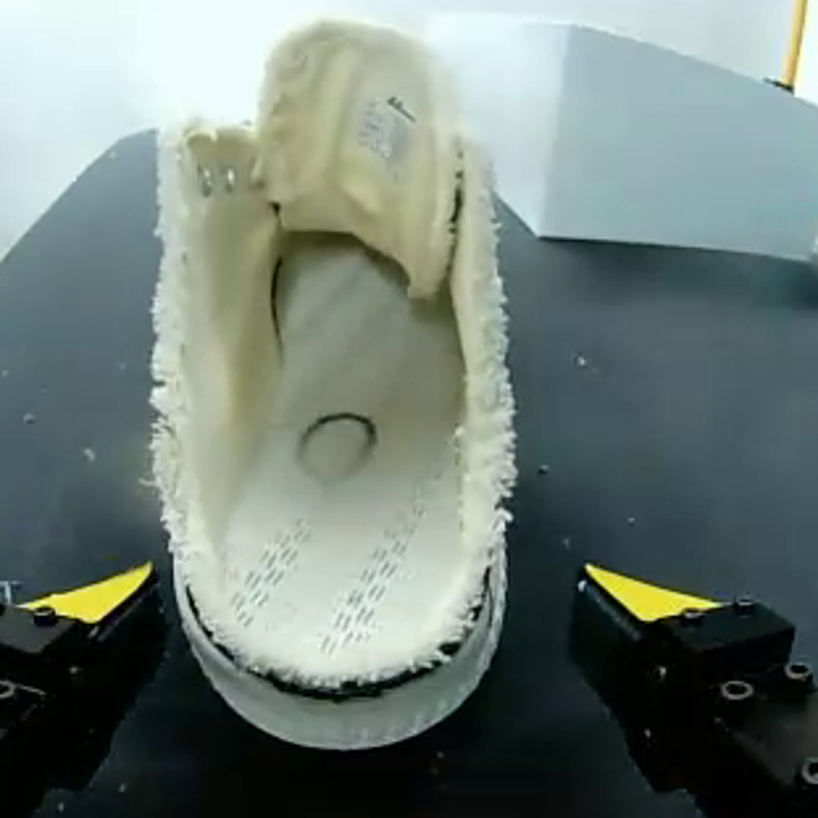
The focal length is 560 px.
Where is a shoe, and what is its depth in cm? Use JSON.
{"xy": [332, 385], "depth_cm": 19.2}
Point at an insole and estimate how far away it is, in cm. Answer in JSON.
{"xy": [345, 561], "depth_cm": 13.2}
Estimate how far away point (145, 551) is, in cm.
14.6
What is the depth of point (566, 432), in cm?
19.5
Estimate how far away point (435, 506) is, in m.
0.15
